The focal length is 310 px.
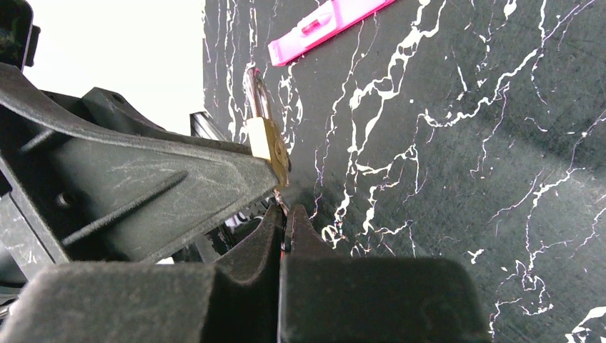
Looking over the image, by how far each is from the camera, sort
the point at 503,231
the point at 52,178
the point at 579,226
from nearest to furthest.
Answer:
the point at 52,178 → the point at 579,226 → the point at 503,231

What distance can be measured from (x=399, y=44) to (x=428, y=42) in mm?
24

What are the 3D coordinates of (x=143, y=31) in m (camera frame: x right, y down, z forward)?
(-0.260, -0.233, 0.497)

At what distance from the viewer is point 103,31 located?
0.47 meters

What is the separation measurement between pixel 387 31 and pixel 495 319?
0.23 metres

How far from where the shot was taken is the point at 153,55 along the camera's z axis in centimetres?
52.7

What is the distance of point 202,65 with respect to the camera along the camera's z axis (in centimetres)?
54.4

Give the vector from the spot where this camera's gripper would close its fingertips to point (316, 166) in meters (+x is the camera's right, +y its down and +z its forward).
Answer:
(0.023, -0.027, 0.205)

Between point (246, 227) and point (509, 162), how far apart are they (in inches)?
13.54

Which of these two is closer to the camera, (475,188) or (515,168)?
(515,168)

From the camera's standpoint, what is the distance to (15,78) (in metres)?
0.12

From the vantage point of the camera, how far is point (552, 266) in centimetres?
18.9

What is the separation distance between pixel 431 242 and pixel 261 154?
19.0 cm

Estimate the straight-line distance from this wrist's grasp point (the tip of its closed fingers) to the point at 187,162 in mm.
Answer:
52

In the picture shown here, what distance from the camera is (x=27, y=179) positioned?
0.11 m

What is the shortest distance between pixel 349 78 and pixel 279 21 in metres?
0.12

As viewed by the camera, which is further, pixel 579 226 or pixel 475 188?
pixel 475 188

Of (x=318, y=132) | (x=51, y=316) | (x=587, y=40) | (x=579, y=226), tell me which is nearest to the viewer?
(x=51, y=316)

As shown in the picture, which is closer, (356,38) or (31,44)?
(31,44)

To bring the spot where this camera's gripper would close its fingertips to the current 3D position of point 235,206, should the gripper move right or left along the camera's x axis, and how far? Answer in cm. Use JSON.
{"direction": "left", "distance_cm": 1.9}

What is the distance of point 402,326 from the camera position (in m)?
0.03

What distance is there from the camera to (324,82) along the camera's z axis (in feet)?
1.02

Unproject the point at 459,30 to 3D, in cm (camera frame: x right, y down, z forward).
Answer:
(10.0, -9.3, 19.7)

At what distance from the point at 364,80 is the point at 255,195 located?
187 mm

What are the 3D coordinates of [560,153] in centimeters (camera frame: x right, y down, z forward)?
(14.4, -1.2, 17.2)

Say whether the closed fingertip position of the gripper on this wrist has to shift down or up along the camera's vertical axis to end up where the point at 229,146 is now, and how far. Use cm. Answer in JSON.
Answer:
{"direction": "up", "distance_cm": 3.3}

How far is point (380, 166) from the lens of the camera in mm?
279
